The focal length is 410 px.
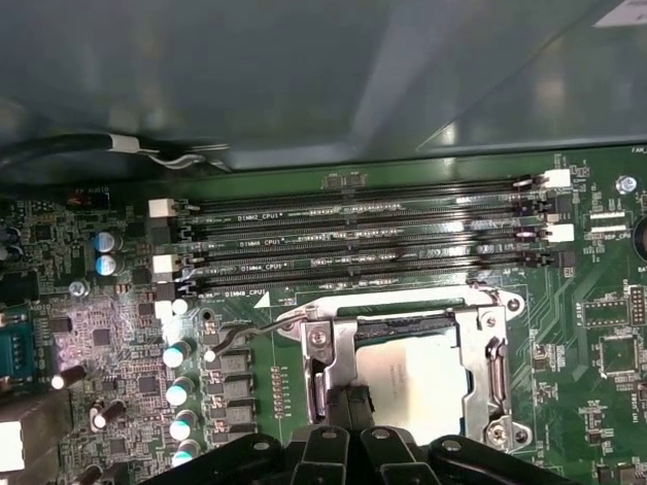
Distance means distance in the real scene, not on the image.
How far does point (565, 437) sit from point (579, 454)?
0.010 m

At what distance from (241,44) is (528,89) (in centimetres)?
6.8

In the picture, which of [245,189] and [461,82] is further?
[245,189]

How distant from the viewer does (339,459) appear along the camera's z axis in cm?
9.1

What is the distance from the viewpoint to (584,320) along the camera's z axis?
172 mm

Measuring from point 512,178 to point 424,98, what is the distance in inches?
3.35

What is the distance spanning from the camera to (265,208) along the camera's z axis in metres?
0.164

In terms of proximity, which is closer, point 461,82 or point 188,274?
point 461,82

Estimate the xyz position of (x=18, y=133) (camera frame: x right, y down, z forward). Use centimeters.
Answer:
(-7.4, -2.7, 9.8)

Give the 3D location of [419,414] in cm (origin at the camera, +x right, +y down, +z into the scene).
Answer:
(3.8, 6.8, 16.2)

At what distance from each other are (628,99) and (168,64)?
0.387ft

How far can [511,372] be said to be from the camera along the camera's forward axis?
0.560 ft

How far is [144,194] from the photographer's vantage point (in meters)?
0.163

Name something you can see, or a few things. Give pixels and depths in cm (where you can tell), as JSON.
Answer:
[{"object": "socket", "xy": [500, 374], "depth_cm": 16.4}, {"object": "cpu", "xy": [411, 384], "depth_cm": 16.1}, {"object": "thin wire lever", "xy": [247, 331]}]

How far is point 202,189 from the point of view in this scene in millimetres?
163

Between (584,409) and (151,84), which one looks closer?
(151,84)

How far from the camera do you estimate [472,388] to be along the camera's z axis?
163mm

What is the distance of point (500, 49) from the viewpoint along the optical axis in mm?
74
